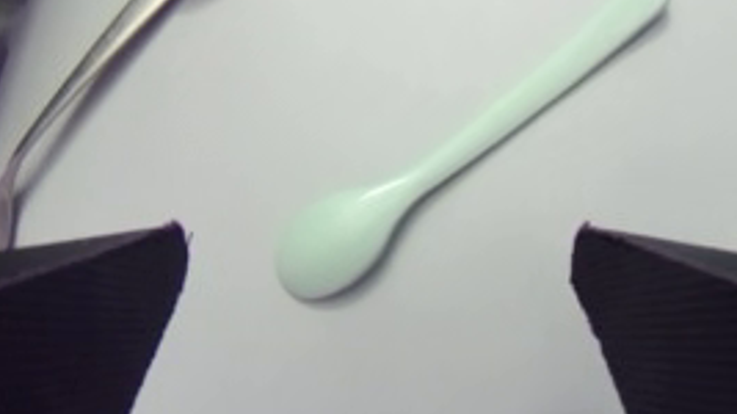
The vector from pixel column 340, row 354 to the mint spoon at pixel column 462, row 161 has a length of 6.4 cm.
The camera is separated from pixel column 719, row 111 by 15.6 cm.
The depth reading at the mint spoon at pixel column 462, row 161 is 17.0 cm.
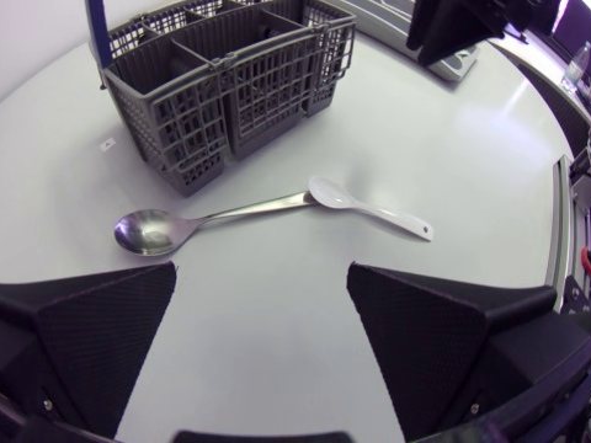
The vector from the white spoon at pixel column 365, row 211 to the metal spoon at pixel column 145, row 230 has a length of 18.5 cm.
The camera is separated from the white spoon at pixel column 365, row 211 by 24.6 cm.
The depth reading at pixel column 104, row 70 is 14.1 cm.
